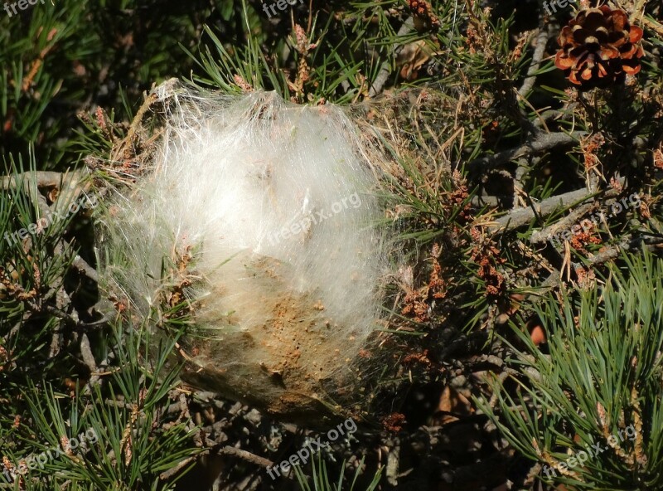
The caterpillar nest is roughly 15 cm across.
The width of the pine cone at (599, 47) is 5 cm.
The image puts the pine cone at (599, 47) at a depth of 56 cm.
